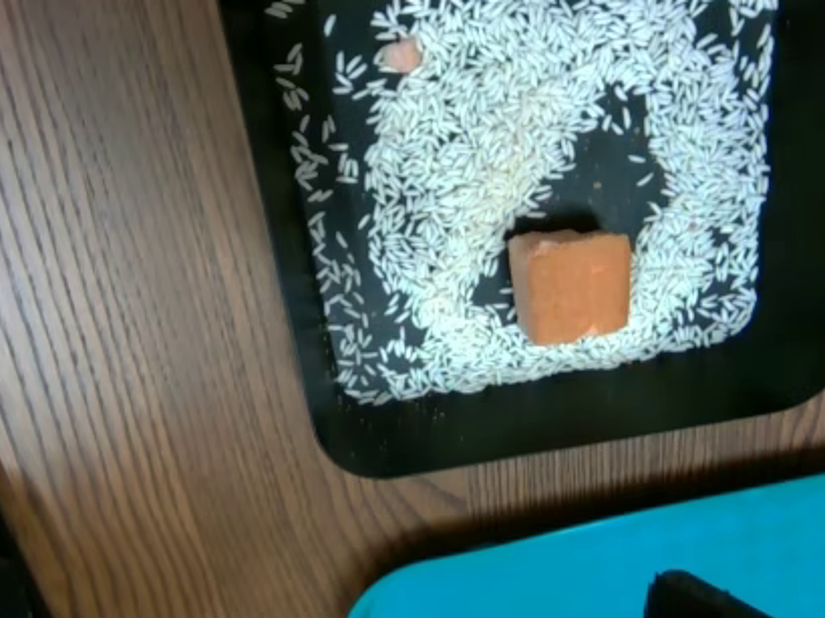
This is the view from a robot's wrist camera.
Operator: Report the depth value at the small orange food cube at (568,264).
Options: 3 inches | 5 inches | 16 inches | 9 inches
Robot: 9 inches
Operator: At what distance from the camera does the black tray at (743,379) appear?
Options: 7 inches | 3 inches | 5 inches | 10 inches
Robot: 10 inches
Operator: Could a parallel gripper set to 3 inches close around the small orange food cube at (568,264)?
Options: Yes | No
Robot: Yes
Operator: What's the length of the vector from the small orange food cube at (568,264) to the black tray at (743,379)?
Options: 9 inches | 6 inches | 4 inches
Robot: 4 inches
